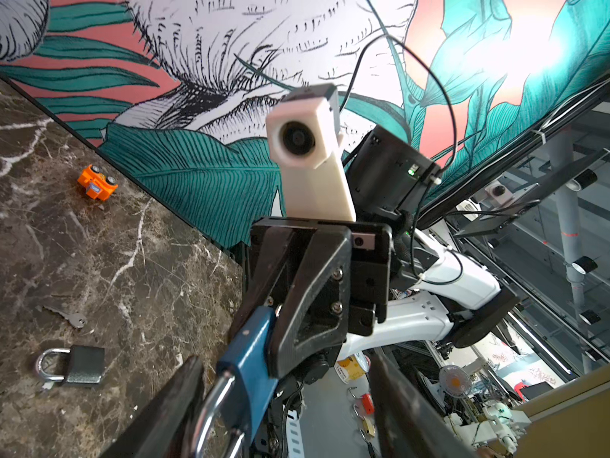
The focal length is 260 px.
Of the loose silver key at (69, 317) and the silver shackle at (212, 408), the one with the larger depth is the loose silver key.
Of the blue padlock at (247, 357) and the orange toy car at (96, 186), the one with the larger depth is the orange toy car.
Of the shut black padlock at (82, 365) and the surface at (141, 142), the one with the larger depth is the surface at (141, 142).
